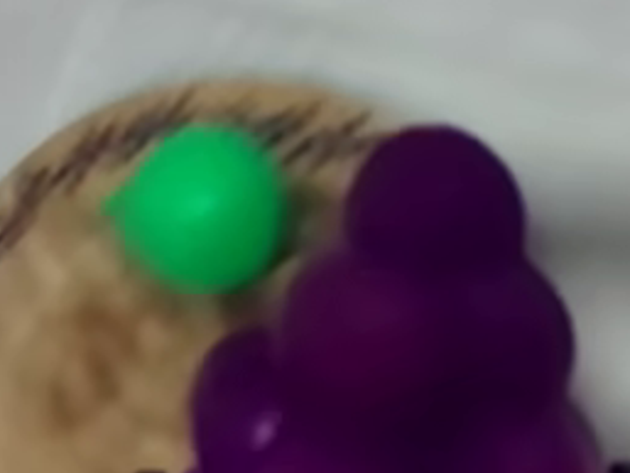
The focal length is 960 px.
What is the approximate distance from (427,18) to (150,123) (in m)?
0.126

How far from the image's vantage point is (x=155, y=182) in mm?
351

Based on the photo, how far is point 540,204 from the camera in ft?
1.211

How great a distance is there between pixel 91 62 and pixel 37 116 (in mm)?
36

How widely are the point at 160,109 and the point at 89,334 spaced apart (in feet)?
0.334

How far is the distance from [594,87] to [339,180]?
0.360ft

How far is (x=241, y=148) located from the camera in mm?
354

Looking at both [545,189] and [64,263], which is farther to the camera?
[64,263]

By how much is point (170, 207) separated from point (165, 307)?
0.067 m

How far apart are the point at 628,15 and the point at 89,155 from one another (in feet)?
0.783

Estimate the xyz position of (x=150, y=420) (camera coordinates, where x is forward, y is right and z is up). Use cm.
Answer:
(39.2, -7.0, -7.6)

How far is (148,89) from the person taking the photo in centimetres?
42.2

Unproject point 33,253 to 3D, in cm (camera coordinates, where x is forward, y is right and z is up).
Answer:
(41.7, -12.7, -0.7)

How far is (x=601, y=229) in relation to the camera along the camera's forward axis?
0.361m

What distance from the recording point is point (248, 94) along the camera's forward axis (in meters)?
0.396

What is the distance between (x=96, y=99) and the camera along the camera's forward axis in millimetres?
430

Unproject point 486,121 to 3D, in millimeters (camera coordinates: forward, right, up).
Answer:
(380, 69, 47)

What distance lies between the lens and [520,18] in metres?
0.384

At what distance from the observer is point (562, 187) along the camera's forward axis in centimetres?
36.8

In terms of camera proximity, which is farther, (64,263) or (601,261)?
(64,263)
